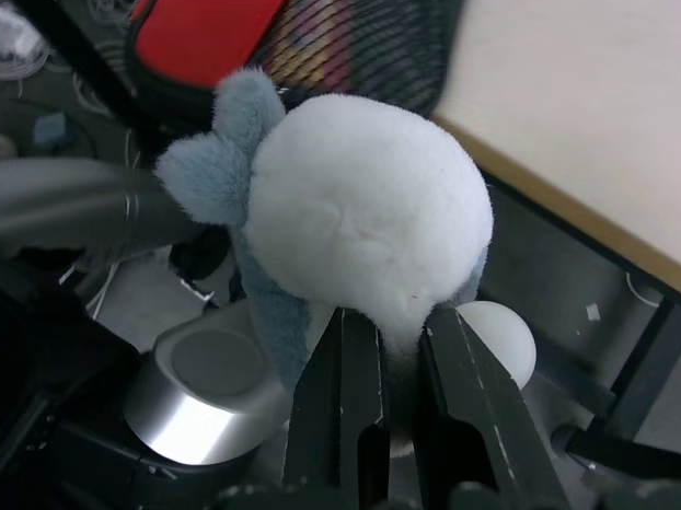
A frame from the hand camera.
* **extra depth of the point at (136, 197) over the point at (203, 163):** 34 cm
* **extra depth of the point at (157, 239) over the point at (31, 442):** 25 cm
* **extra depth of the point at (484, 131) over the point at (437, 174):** 11 cm
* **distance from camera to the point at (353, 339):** 7 cm
